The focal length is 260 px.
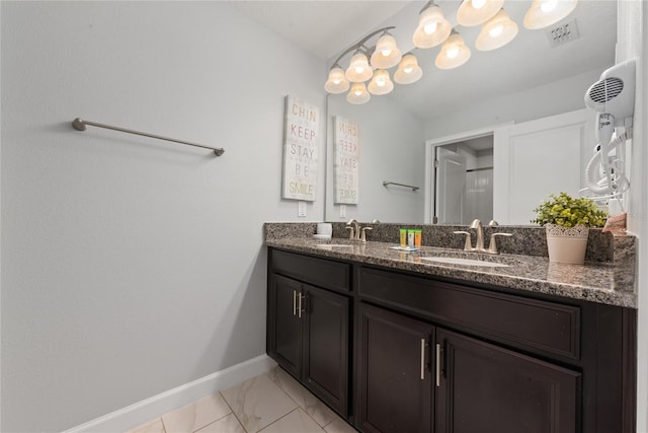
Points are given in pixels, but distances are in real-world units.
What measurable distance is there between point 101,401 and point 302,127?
1.89m

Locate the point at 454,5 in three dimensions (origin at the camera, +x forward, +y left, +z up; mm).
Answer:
(1408, -708, 1146)

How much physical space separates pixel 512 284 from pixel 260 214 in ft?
4.63

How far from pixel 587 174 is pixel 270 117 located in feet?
5.51

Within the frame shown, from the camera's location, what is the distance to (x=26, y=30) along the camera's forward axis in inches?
40.4

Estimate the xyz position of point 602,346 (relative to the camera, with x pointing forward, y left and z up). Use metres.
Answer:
(0.59, -0.64, -0.30)

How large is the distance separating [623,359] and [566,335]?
9 cm

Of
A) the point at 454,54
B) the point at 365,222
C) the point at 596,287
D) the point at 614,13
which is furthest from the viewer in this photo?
the point at 365,222

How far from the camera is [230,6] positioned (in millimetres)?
1597

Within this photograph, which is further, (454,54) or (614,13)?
(454,54)

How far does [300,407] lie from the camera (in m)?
1.40

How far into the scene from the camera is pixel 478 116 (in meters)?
1.36

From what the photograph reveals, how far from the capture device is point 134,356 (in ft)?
4.19

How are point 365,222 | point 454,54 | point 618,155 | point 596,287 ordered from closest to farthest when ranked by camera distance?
point 596,287 → point 618,155 → point 454,54 → point 365,222

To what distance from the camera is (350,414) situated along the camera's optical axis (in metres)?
1.17

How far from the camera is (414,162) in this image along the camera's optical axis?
5.37ft

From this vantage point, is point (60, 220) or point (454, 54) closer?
point (60, 220)

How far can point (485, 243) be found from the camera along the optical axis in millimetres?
1269

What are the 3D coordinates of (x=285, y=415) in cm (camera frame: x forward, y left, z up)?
(134, 20, -103)

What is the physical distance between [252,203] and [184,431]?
1221 millimetres

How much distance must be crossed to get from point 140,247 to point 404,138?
64.6 inches

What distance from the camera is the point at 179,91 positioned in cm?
141
